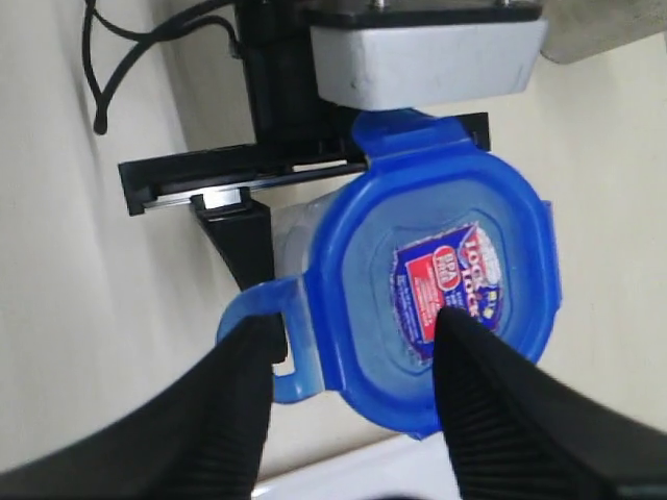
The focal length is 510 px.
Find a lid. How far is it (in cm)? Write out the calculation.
Pixel: (441, 226)
Edges: (381, 425), (480, 151)
Span in pixels = sqrt((480 - 381)**2 + (425 - 151)**2) = 291 px
Real span ~ 9.0 cm
Depth = focal length * real span / span in pixels = 510 * 9.0 / 291 = 15.8 cm
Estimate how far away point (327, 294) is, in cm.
14.7
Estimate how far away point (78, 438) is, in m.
0.276
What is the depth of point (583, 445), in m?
0.061
